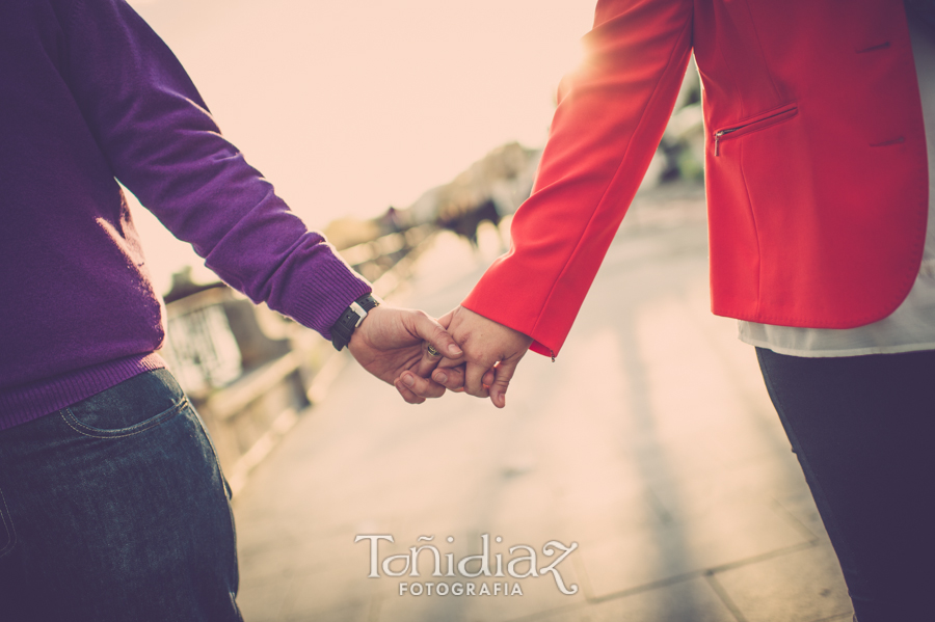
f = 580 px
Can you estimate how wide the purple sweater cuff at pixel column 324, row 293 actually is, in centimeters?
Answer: 7.3 centimeters
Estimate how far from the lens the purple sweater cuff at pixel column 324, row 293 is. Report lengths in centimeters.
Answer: 56.5 centimeters
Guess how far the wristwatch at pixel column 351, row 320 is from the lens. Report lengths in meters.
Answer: 0.591 meters
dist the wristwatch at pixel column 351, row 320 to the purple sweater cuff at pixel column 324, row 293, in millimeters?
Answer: 43 millimeters
